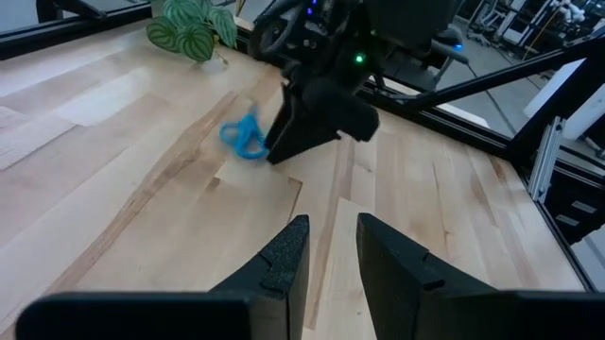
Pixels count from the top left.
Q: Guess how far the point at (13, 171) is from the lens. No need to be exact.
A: Approximately 0.24 m.
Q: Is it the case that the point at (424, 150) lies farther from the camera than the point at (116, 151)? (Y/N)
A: Y
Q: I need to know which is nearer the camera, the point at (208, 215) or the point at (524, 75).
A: The point at (208, 215) is closer.
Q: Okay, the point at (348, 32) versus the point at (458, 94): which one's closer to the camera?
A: Looks like the point at (348, 32).
